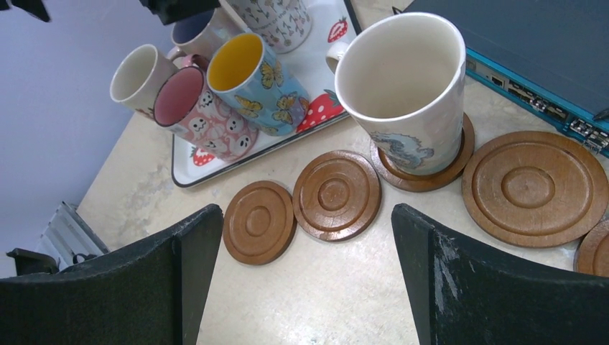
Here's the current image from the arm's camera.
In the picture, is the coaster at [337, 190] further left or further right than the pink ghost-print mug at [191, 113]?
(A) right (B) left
A
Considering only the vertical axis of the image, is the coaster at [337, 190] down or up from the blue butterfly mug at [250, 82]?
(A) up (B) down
B
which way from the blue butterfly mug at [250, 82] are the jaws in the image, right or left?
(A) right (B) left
A
